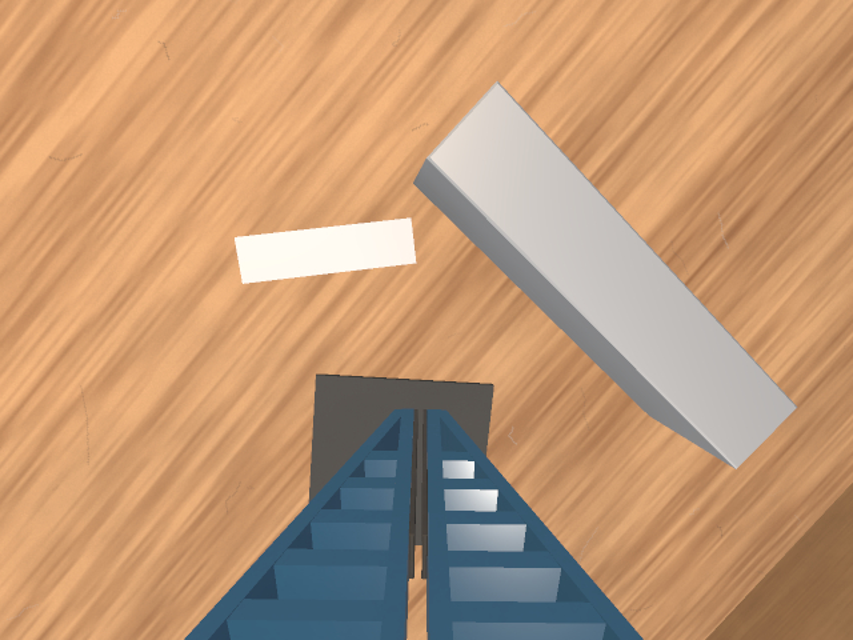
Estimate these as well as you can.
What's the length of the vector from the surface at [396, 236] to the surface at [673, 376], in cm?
About 11.4 cm
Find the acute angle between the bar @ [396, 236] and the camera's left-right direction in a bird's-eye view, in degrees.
About 7 degrees
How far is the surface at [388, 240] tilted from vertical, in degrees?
About 90 degrees
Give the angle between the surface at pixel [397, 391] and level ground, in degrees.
About 0 degrees
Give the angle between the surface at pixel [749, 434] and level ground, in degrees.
About 0 degrees
